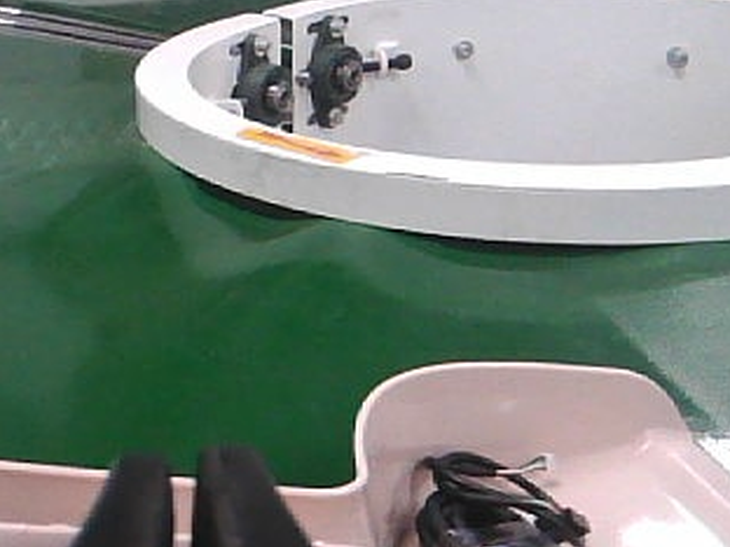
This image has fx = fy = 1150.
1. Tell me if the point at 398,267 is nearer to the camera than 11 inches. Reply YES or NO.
NO.
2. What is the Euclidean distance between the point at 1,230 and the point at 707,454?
15.5 inches.
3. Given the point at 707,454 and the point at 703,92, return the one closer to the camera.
The point at 707,454.
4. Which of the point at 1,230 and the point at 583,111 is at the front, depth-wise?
The point at 1,230.
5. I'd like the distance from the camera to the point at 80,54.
41.6 inches.
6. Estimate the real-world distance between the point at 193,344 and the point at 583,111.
28.9 inches.
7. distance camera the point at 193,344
20.6 inches.
